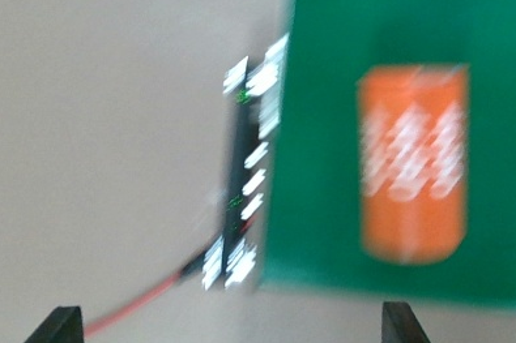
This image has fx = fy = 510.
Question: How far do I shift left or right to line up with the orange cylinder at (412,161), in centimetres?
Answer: To line the gripper up with the orange cylinder at (412,161), it needs to move 7.5 centimetres right.

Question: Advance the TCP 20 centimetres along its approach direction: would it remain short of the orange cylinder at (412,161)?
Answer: nope

